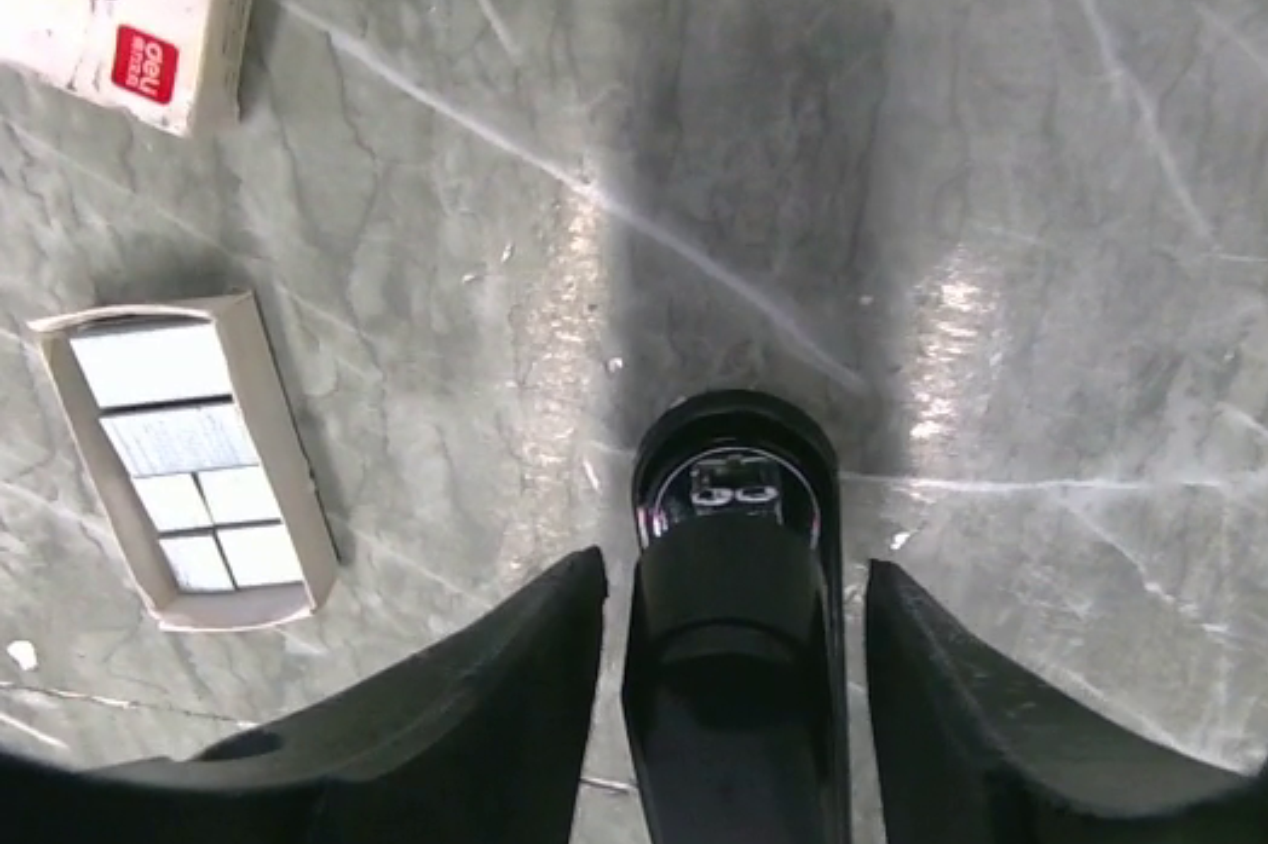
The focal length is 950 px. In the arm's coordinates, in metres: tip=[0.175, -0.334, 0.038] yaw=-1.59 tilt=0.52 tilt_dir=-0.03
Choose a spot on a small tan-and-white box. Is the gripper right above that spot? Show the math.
Small tan-and-white box: pixel (170, 361)
Spot straight below the gripper: (733, 577)
Error right in the image ≈ -0.091 m
Error up in the image ≈ 0.031 m
Image right, in the arm's axes = (cos(yaw), sin(yaw)) = (cos(-1.59), sin(-1.59)) = (-0.019, -1.000)
Image up, in the arm's axes = (-sin(yaw), cos(yaw)) = (1.000, -0.019)
Move = error right * image right + error up * image up = -0.091 * (-0.019, -1.000) + 0.031 * (1.000, -0.019) = (0.033, 0.090) m
Goal = tip + move = (0.175, -0.334) + (0.033, 0.090) = (0.208, -0.244) m
Length of the move = sqrt(0.033^2 + 0.090^2) = 0.096 m
Lined up (within 0.02 m)? 0.096 >= 0.02, so no
